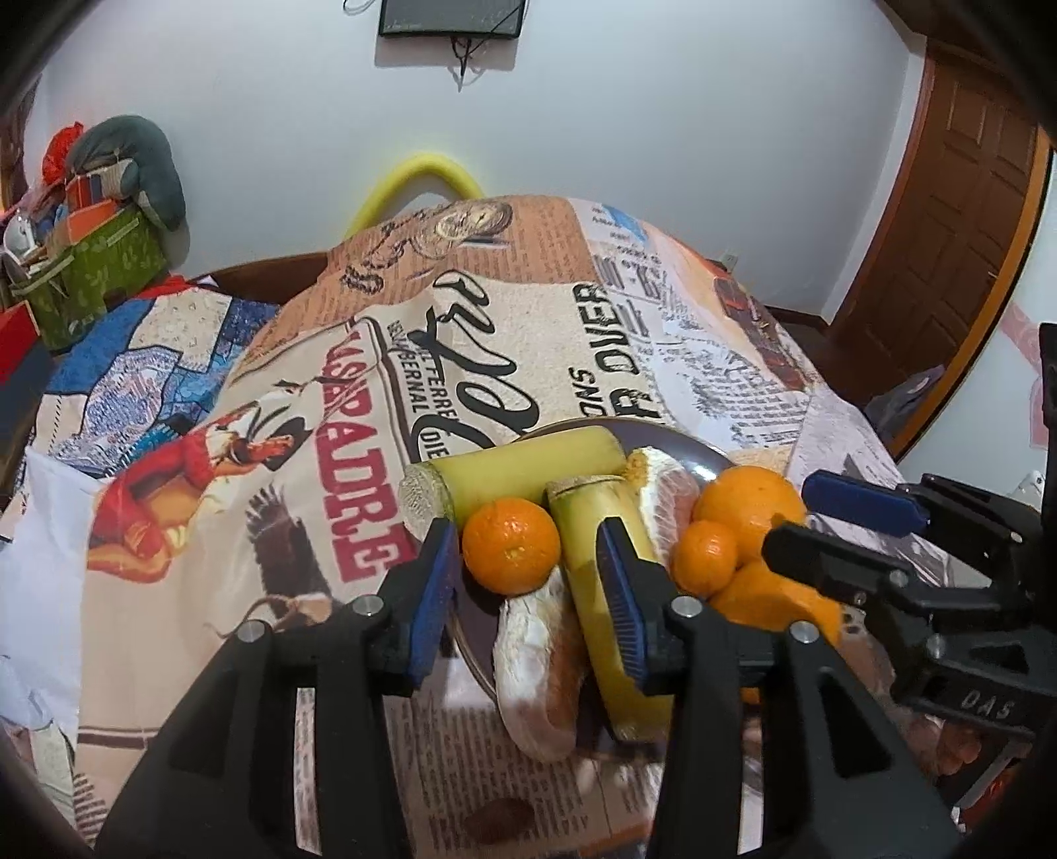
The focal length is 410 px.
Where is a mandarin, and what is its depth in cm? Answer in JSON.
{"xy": [510, 546], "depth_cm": 14.0}
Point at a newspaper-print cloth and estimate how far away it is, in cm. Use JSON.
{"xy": [562, 318], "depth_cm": 36.0}
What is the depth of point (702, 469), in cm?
23.1
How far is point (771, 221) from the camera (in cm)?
139.0
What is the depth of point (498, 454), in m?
0.179
